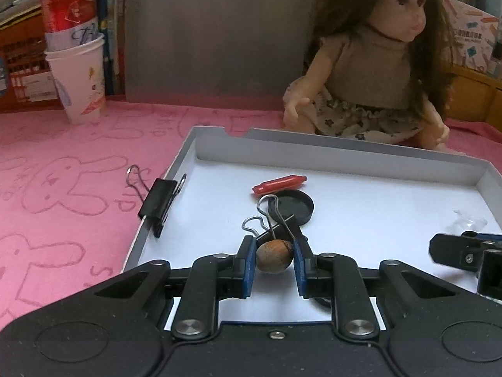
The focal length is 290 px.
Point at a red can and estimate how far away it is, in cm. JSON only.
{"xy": [70, 4], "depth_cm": 20.2}
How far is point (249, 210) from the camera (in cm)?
21.1
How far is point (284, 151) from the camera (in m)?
0.247
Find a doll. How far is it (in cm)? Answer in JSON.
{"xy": [375, 64], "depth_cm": 27.6}
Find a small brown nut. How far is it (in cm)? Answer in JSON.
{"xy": [274, 261], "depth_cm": 14.5}
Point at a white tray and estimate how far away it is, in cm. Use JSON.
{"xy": [356, 145], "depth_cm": 24.5}
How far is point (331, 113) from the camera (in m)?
0.308
